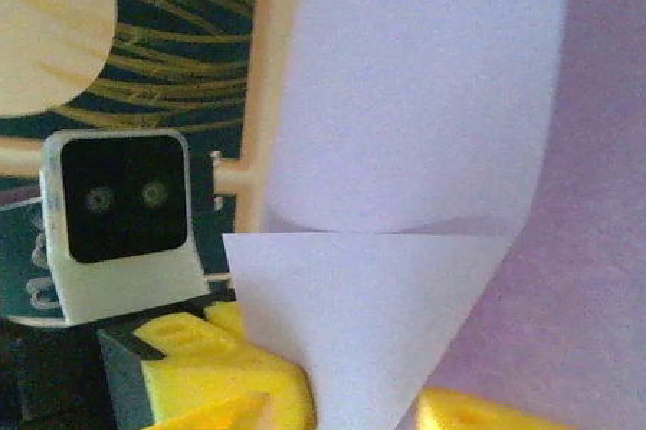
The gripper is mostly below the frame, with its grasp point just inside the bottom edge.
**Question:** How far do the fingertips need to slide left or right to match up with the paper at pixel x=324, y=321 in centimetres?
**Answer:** 0.3 cm to the left

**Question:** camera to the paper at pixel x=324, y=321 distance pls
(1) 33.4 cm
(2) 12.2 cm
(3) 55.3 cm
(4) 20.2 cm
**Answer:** (2)

